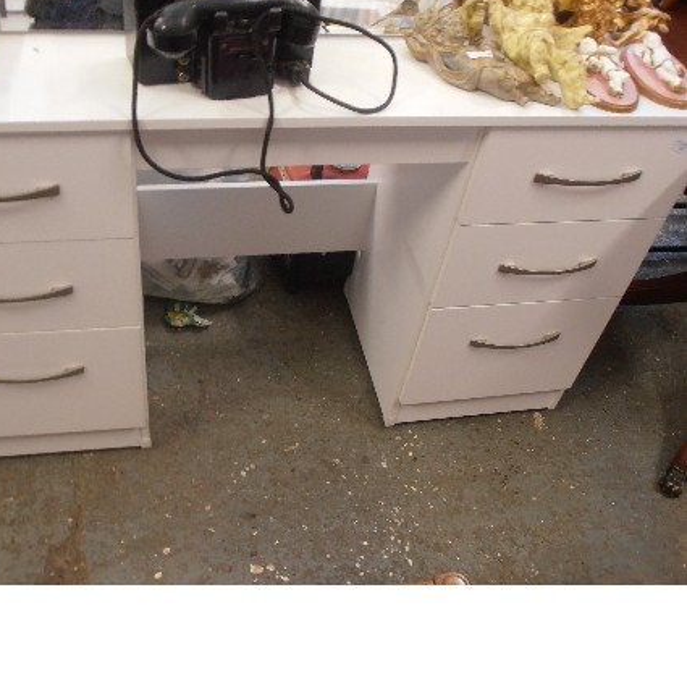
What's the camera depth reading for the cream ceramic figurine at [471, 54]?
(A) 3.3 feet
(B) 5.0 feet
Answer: B
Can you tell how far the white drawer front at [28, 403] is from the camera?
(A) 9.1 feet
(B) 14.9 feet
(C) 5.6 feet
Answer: C
